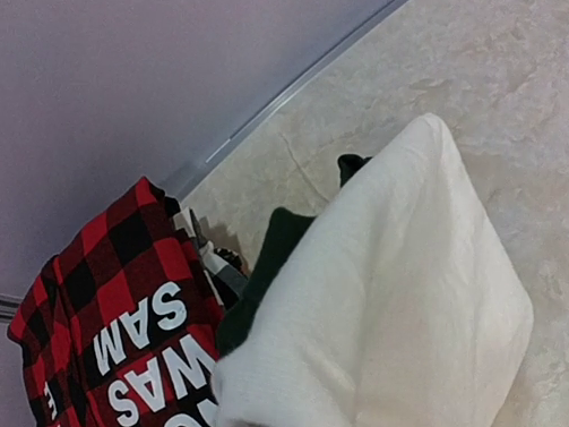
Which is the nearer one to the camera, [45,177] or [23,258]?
[45,177]

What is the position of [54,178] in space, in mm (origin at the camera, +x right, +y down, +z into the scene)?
(-270, -41, 397)

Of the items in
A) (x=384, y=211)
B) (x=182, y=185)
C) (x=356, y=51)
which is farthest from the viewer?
(x=182, y=185)

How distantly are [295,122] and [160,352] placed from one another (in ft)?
0.978

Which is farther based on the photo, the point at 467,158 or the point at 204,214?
the point at 204,214

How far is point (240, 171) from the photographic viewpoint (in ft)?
1.514

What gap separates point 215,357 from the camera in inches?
9.90

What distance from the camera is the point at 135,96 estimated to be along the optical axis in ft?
1.258

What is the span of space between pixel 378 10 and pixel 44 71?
39.6 centimetres

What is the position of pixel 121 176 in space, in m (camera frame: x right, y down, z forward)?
(-0.204, -0.047, 0.452)

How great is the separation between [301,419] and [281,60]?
0.440 meters

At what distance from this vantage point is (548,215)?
0.290 m

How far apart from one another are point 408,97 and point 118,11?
309mm

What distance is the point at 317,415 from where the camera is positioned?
71 millimetres

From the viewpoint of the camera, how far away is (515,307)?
0.629ft

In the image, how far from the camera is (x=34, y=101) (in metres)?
0.318

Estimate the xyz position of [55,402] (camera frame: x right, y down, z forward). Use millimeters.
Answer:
(-226, 183, 301)

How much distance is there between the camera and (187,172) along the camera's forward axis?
502mm

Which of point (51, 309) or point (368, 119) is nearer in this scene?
point (51, 309)

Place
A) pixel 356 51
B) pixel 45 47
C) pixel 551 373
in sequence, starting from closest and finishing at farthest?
1. pixel 551 373
2. pixel 45 47
3. pixel 356 51

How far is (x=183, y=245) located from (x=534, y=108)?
36.3 cm

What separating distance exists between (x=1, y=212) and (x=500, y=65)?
1.955 ft

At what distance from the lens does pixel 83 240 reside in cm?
33.0
